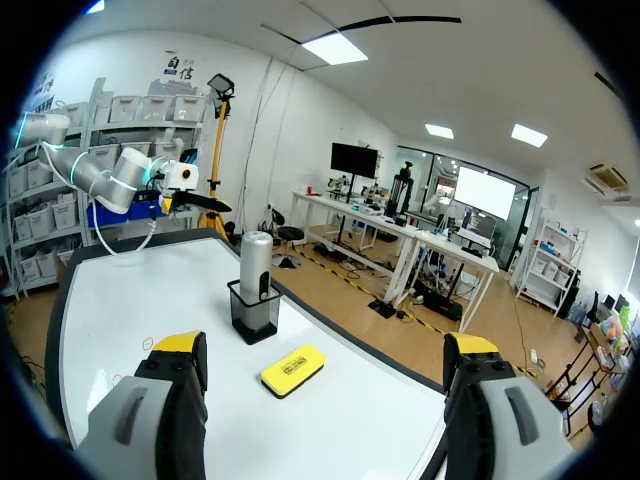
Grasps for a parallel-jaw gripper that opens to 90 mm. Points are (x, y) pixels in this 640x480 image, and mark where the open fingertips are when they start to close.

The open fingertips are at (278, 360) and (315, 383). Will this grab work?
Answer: Yes

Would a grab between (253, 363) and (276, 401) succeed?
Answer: No

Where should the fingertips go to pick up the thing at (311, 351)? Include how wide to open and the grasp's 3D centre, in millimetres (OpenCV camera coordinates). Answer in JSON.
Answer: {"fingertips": [[278, 357], [314, 387]], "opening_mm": 83, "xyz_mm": [-48, 209, 298]}

